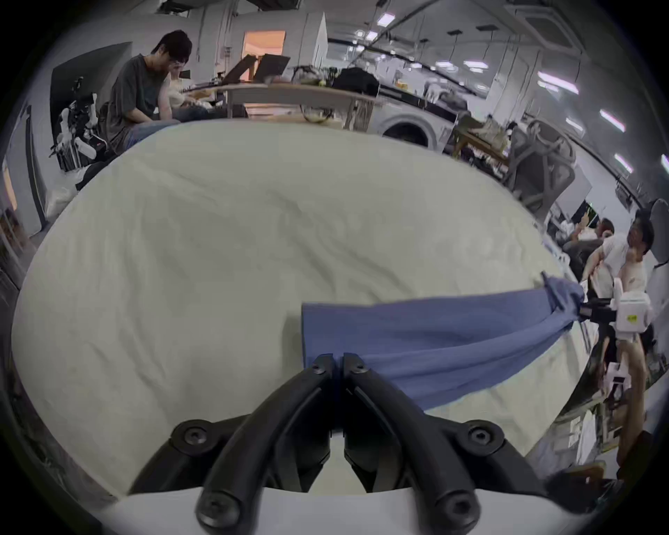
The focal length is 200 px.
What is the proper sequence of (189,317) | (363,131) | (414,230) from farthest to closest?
1. (363,131)
2. (414,230)
3. (189,317)

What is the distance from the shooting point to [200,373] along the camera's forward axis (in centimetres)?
13.0

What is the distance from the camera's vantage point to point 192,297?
0.534ft

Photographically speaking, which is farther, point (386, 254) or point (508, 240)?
point (508, 240)

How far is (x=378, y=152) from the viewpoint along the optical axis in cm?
56.6

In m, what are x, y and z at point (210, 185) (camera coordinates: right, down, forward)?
(-0.210, -0.141, 0.276)

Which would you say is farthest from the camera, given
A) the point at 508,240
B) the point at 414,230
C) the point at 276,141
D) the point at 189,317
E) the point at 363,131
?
the point at 363,131

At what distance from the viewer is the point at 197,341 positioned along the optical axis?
0.468 ft

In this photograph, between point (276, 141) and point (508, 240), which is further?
point (276, 141)

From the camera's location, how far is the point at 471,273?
270mm

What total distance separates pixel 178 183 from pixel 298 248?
0.28 m

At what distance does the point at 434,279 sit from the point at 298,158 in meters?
0.37

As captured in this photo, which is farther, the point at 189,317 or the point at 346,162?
the point at 346,162

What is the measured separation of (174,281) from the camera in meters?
0.17

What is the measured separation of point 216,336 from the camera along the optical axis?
0.15m

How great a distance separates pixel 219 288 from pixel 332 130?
30.63 inches

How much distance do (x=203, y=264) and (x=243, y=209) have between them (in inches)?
3.99

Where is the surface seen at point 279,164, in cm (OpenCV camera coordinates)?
(-11.4, -21.4, 36.3)

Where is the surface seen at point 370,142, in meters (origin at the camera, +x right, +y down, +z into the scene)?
(0.134, -0.475, 0.645)

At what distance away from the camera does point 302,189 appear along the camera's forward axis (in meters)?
0.31

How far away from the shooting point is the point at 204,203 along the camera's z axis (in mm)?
245

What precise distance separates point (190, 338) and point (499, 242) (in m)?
0.58

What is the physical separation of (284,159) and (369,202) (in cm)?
21.8
